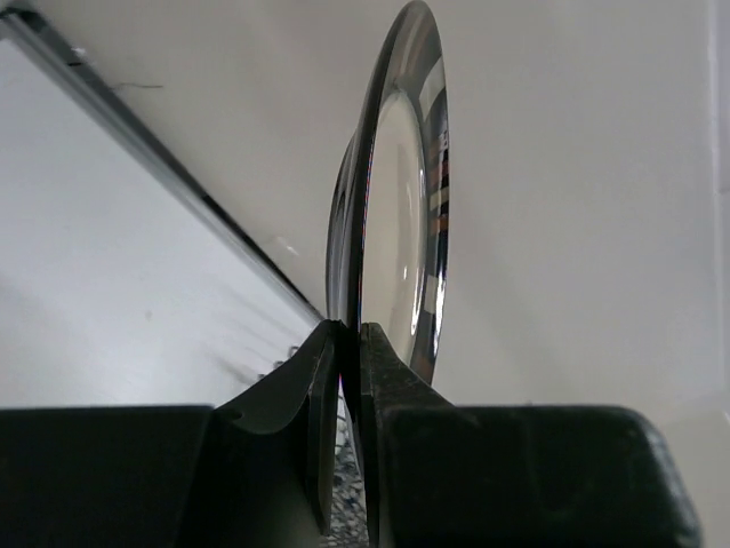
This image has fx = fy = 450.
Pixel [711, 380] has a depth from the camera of 0.847 m.
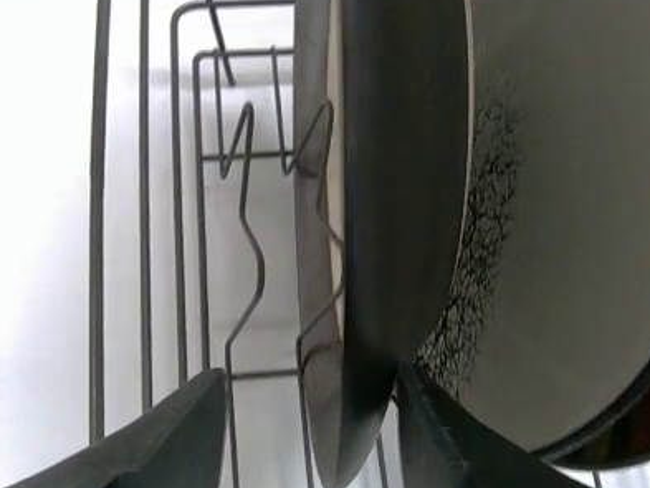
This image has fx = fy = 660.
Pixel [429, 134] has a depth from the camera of 0.132 m.
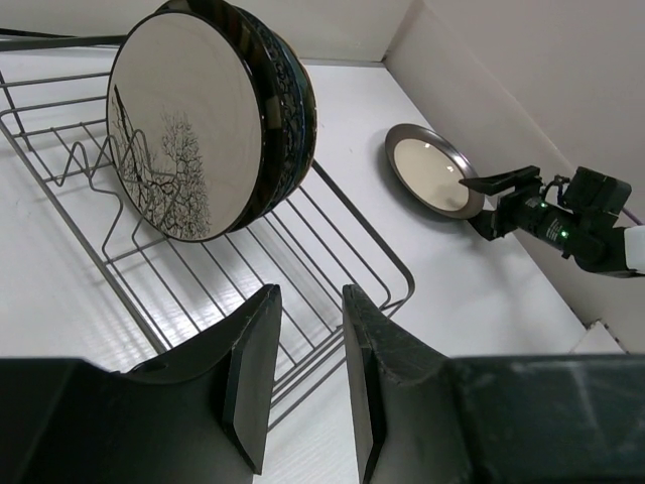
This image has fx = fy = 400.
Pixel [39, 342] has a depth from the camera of 0.335 m.
